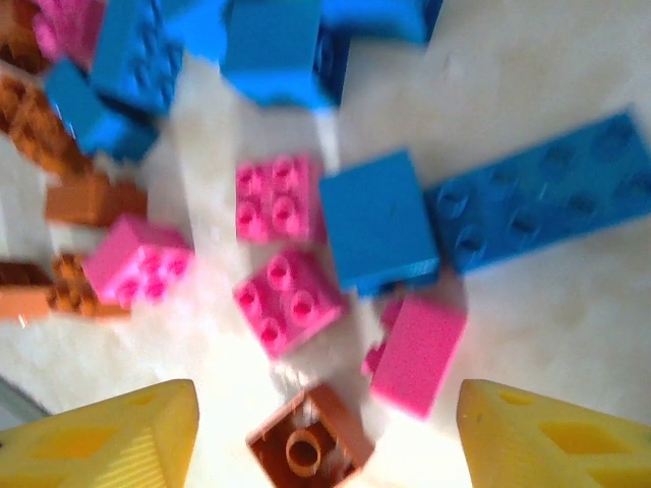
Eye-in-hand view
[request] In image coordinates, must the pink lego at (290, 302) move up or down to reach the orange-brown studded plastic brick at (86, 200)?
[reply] up
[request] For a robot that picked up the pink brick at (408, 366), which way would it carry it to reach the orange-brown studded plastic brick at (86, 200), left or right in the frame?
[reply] left
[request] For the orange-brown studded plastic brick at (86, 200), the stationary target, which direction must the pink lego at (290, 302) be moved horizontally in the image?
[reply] left
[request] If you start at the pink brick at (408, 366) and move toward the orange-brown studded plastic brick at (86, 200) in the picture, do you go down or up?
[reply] up
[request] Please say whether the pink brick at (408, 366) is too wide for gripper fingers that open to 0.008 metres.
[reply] yes
